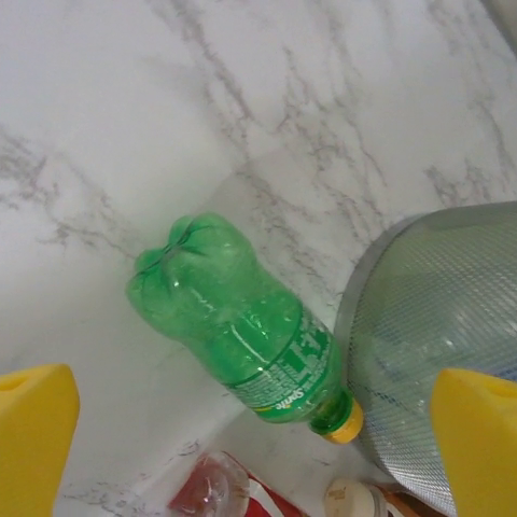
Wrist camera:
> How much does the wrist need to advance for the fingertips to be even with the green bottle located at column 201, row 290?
8.5 cm from the fingertips.
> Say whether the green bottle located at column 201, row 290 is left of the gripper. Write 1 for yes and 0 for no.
1
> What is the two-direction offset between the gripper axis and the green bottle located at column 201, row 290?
Shift 2.3 cm to the left and 3.1 cm down.
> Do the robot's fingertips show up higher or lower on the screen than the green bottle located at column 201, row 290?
The robot's fingertips are lower in the shot.
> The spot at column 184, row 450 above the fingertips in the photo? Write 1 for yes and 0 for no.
0.
